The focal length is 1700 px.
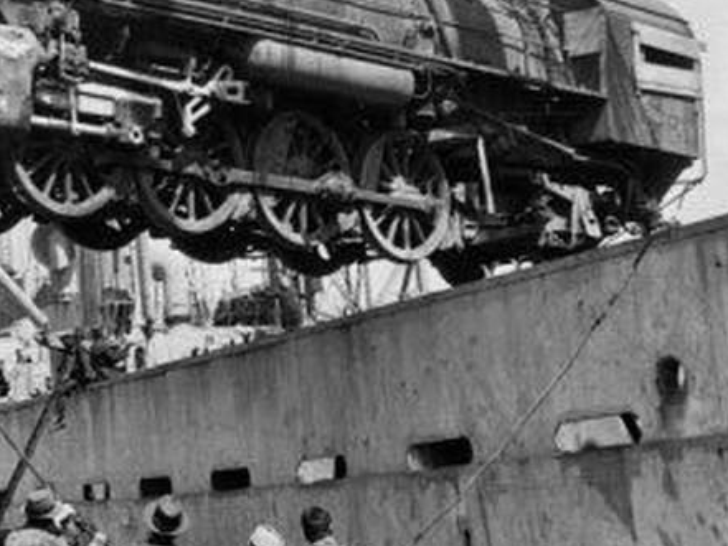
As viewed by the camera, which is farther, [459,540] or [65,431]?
[65,431]

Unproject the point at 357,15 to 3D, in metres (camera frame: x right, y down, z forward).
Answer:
(-0.05, -2.14, 14.03)

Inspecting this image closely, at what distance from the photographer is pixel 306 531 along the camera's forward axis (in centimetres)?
834

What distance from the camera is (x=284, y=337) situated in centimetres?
1321

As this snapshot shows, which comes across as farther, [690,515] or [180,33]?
[180,33]

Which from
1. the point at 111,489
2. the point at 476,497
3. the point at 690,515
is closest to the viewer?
the point at 690,515

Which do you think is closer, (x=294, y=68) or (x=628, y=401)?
(x=628, y=401)

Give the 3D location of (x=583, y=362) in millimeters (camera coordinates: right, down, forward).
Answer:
(1335, 542, 10489)

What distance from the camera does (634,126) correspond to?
53.0ft

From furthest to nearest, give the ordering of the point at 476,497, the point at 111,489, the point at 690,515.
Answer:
the point at 111,489 > the point at 476,497 > the point at 690,515

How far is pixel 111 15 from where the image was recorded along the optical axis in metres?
12.3

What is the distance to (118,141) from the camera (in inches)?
483

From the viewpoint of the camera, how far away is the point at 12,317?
4001 centimetres

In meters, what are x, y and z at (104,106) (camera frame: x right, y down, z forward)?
(-1.89, -1.21, 12.24)

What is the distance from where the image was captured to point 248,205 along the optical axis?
13451mm

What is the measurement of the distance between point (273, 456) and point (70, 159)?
2943 mm

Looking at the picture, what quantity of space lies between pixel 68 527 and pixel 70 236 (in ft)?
15.8

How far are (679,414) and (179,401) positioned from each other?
6113 millimetres

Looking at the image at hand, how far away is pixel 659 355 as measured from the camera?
32.6 feet

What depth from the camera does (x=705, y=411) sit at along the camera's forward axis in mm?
9618

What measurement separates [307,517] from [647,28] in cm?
914

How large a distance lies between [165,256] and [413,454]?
938 inches

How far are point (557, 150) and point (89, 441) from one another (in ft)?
17.5
